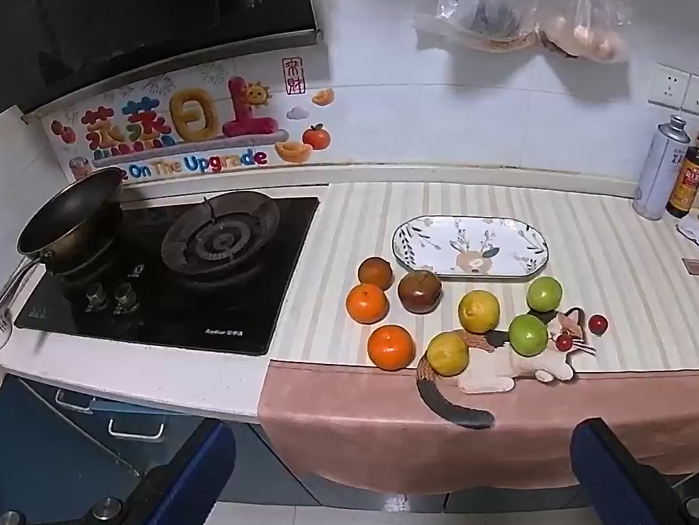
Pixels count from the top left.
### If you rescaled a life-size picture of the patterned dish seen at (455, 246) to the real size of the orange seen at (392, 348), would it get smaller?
yes

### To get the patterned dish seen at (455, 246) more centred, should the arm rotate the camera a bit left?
no

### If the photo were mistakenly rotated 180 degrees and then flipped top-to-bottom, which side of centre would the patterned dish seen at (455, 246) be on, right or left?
left

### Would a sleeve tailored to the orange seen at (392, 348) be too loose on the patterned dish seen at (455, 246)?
no

